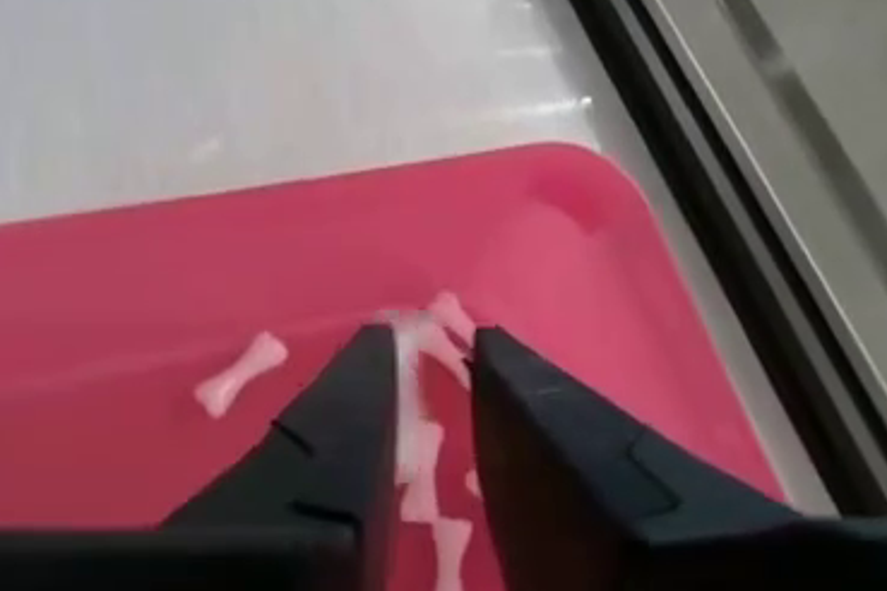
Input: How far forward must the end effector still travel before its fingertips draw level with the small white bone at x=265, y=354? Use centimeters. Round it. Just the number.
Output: 8
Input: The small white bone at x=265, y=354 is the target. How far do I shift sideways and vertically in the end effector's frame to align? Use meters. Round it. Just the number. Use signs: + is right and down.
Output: -0.04, 0.04
